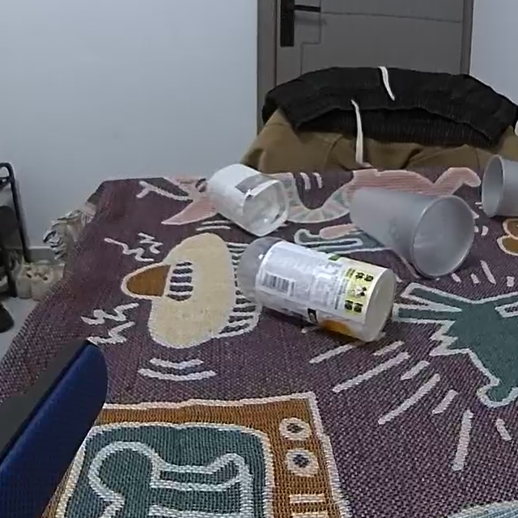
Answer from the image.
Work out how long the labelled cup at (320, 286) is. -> 13.3 centimeters
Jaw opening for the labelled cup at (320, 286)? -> 5.7 centimeters
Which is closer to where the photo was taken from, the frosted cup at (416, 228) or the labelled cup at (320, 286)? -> the labelled cup
